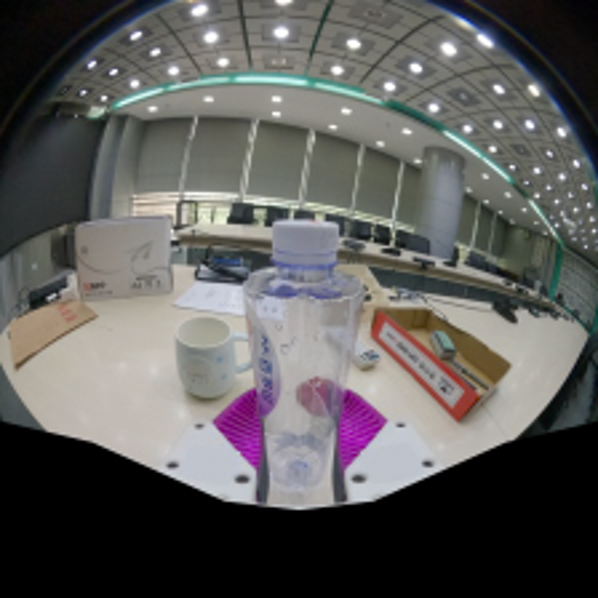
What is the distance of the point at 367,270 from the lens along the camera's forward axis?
0.734 meters

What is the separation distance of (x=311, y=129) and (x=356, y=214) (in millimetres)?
2458

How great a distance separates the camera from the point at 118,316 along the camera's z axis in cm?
43.6

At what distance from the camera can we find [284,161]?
4630 millimetres

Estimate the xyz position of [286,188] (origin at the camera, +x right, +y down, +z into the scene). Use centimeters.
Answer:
(-30.7, -249.8, 491.2)

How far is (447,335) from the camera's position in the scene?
55.9cm

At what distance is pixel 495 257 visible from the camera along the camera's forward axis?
716.2cm

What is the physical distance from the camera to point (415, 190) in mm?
5602

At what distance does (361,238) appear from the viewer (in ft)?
17.565

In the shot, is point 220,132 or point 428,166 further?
point 220,132

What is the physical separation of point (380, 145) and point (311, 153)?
5.642 feet

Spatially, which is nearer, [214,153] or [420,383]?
[420,383]

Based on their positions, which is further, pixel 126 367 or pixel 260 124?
pixel 260 124

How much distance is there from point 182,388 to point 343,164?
19.300ft

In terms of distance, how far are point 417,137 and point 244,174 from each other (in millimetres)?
3746

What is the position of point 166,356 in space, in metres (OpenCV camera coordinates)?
(-0.243, 0.107, 0.365)

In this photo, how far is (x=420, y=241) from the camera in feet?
10.870

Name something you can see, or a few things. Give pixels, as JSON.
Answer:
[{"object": "clear water bottle", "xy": [303, 348]}, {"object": "table", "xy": [108, 375]}]
